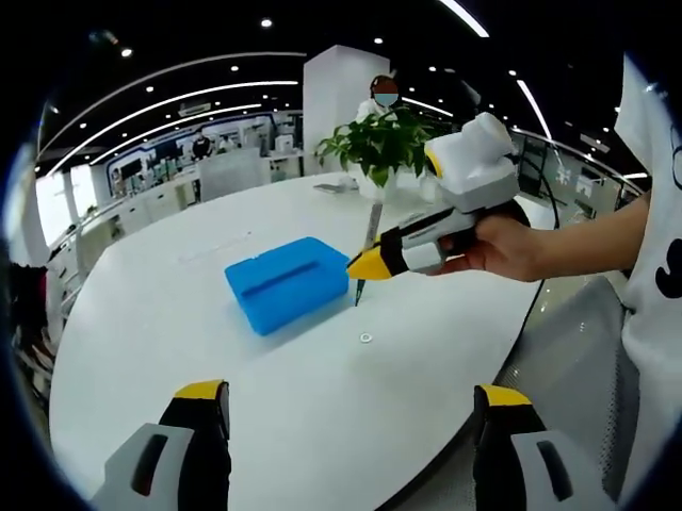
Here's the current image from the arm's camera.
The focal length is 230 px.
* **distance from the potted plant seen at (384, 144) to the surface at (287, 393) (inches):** 26.0
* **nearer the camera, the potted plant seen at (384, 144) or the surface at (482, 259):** surface at (482, 259)
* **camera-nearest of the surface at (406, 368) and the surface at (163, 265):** surface at (406, 368)
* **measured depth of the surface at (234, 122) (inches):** 146.8
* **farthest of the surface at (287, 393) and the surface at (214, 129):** surface at (214, 129)
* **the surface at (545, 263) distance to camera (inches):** 5.9
